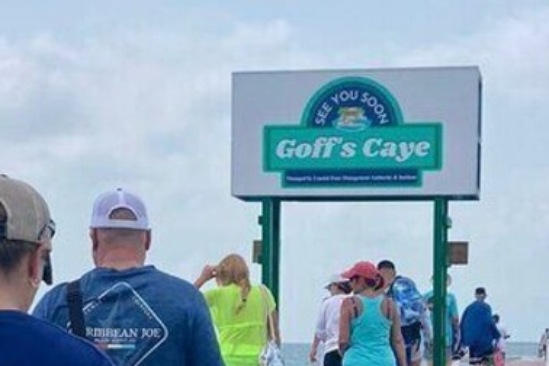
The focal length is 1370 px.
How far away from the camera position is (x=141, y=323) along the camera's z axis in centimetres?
438

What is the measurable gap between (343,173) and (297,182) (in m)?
0.50

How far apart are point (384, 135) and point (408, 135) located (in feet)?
0.82

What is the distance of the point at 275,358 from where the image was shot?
9.18 m

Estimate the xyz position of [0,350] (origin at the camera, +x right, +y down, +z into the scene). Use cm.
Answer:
(-50, 31, 256)

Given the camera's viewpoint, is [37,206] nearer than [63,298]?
Yes

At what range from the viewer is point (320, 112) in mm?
14025

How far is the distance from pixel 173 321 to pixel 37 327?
5.83 feet

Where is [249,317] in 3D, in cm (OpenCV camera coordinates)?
(-16, 85, 881)

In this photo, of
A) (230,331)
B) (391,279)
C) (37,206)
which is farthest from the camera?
(391,279)

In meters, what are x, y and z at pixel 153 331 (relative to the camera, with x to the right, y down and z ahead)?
(-0.38, 0.47, 4.37)

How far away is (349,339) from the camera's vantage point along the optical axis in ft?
33.8

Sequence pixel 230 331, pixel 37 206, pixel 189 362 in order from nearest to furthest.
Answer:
pixel 37 206
pixel 189 362
pixel 230 331

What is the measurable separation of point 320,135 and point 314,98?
0.39 metres

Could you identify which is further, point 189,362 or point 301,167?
point 301,167

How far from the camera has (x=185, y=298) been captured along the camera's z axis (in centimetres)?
441

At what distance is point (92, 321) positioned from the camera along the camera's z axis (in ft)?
14.5

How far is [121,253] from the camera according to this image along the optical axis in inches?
178

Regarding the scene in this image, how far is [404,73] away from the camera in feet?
45.2

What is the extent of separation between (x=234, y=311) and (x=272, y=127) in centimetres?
551

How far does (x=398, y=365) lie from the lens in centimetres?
1091

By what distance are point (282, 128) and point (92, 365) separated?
456 inches

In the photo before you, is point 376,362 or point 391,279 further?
point 391,279
